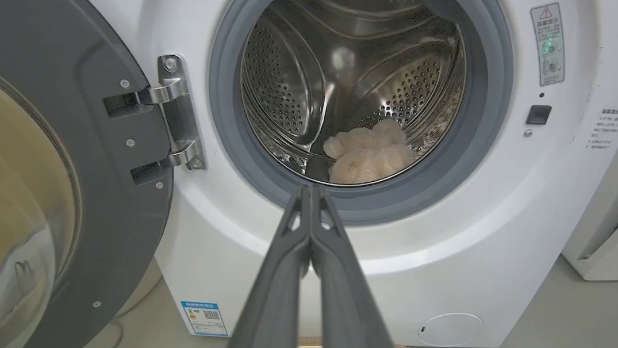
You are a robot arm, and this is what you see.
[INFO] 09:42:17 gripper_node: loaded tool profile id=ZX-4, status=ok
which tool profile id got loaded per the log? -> ZX-4
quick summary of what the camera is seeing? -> A white front-loading washing machine with its door open and a pale pinkish fluffy item in the metal drum, with dark gripper fingers in front.
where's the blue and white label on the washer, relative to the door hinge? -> It's on the front of the machine, below the hinge.
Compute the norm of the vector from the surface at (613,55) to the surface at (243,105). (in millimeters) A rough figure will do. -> 414 millimeters.
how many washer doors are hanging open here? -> just one
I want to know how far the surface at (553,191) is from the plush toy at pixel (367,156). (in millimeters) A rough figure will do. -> 292 millimeters.
